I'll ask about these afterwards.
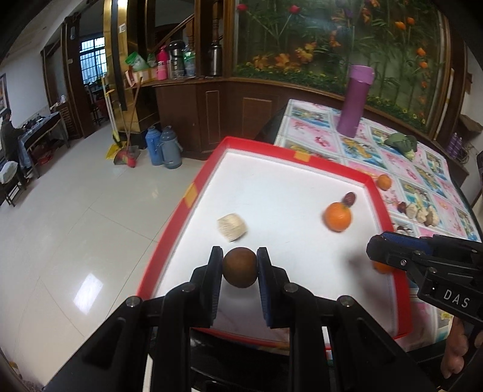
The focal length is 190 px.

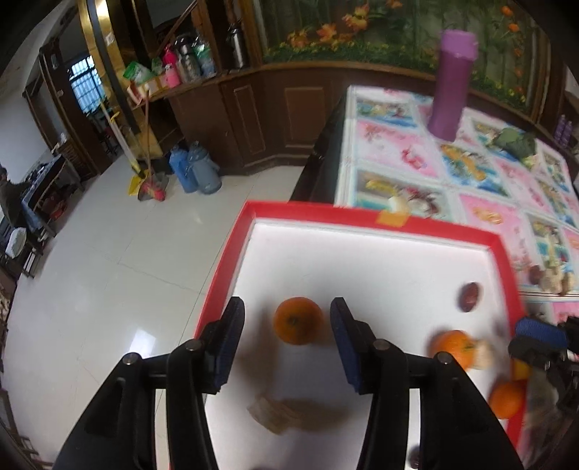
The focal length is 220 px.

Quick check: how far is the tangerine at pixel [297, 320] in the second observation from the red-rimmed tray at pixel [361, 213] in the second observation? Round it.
4 in or so.
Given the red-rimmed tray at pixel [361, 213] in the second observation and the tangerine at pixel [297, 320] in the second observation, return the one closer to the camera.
The tangerine.
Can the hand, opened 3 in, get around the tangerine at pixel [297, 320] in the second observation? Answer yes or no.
Yes.
